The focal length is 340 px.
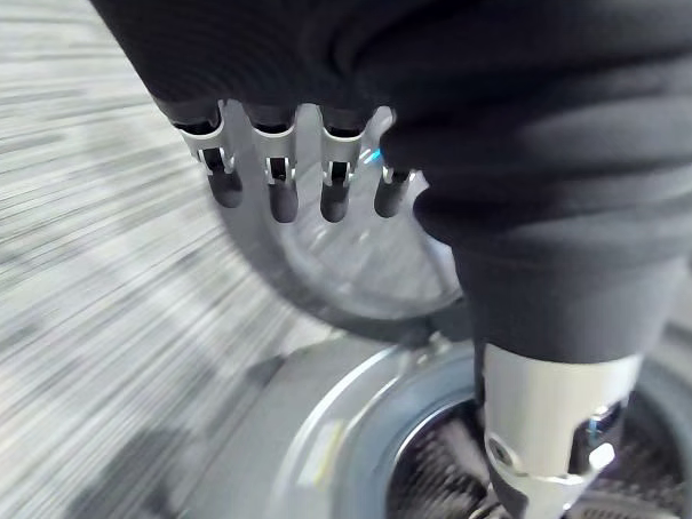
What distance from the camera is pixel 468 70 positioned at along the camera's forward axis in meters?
0.05

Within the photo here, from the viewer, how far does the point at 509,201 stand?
2.58 inches

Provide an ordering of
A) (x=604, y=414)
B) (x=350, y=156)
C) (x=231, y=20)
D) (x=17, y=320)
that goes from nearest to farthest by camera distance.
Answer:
(x=231, y=20)
(x=604, y=414)
(x=350, y=156)
(x=17, y=320)

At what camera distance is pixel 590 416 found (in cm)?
8.9

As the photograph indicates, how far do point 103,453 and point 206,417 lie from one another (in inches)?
4.90

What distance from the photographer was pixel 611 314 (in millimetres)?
71

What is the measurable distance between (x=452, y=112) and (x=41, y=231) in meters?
0.55

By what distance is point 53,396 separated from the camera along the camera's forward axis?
0.40m

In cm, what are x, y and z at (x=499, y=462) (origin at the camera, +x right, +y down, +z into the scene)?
(5.1, 6.8, 11.4)

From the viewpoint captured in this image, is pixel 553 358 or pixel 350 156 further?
pixel 350 156

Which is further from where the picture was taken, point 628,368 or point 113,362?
point 113,362

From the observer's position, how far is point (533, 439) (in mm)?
99

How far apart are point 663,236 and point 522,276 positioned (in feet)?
0.08

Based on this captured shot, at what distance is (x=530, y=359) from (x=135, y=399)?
512 millimetres

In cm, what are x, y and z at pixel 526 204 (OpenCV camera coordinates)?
(3.4, -1.0, 6.4)

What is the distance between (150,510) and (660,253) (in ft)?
1.87

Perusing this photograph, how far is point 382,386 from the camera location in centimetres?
42.9

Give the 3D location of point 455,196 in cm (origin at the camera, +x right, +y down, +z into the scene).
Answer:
(2.3, -1.3, 7.3)

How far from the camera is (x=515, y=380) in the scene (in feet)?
0.30

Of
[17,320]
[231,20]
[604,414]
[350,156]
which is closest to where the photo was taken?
[231,20]

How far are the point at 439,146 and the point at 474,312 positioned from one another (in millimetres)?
48

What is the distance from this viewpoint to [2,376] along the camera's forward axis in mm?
378

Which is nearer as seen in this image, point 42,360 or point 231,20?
point 231,20
